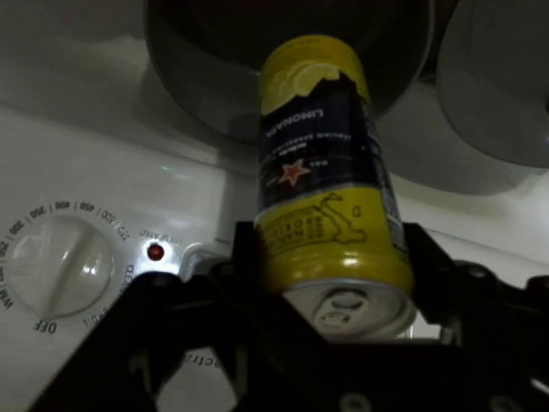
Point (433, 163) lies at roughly 0.40 m from the camera.
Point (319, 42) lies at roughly 0.20 m from the camera.
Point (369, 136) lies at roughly 0.17 m from the camera.
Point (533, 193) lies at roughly 0.44 m from the camera.
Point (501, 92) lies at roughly 0.31 m from the camera.
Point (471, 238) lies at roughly 0.41 m from the camera.
